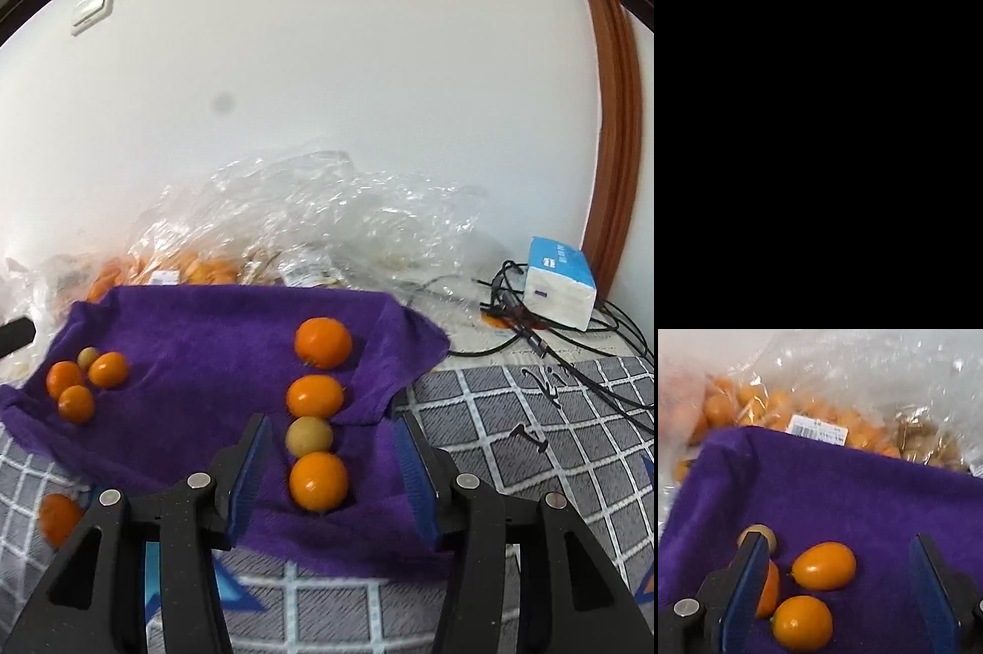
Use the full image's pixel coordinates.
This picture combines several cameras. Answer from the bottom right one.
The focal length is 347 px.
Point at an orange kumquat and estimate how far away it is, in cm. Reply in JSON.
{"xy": [801, 623], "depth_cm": 17.0}
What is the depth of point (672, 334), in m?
0.37
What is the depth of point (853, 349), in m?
0.35
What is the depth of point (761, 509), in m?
0.26
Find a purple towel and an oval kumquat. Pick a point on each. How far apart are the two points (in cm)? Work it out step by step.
Purple towel: at (901, 507), depth ≈ 30.4 cm
Oval kumquat: at (823, 566), depth ≈ 20.8 cm
Difference across the image ≈ 6.9 cm
Depth difference = 30.4 - 20.8 = 9.6 cm
Straight-line distance = √(difference across the image² + depth difference²) = √(6.9² + 9.6²) = 11.8 cm
